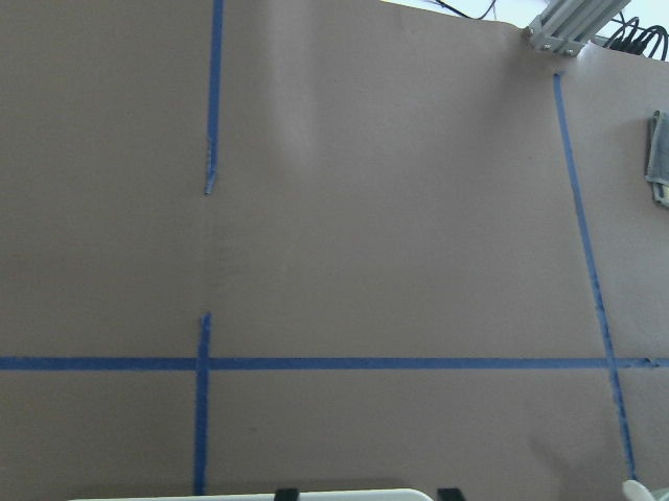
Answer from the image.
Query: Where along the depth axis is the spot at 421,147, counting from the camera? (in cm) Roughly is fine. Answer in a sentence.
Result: The estimated depth of the spot at 421,147 from the camera is 51 cm.
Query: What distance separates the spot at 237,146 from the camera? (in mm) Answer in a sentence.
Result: Measured from the camera, the spot at 237,146 is 455 mm away.
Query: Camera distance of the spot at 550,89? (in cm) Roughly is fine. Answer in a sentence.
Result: The range from the camera to the spot at 550,89 is 58 cm.
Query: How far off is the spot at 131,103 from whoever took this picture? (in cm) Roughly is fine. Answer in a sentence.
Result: In camera coordinates, the spot at 131,103 has a depth of 44 cm.
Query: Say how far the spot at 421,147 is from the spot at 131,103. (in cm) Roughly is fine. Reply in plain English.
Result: Straight-line distance, the spot at 421,147 to the spot at 131,103: 28 cm.
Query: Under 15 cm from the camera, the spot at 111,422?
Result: No.
